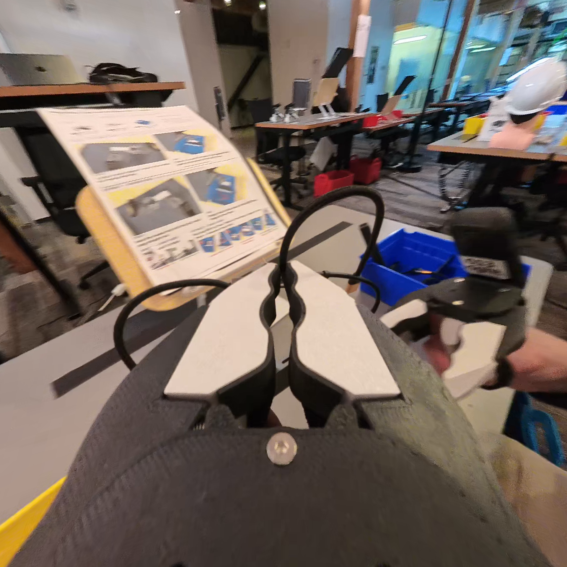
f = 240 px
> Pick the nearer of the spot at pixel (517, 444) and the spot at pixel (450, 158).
spot at pixel (517, 444)
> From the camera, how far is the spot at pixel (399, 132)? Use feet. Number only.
12.6
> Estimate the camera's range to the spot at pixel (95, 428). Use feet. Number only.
0.2
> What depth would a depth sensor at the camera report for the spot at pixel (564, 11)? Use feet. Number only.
14.1
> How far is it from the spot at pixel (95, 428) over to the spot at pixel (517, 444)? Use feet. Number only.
1.9
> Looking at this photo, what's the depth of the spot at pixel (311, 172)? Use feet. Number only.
13.5
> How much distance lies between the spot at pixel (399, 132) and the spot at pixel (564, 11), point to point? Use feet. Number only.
13.4
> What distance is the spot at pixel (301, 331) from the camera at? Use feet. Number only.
0.3
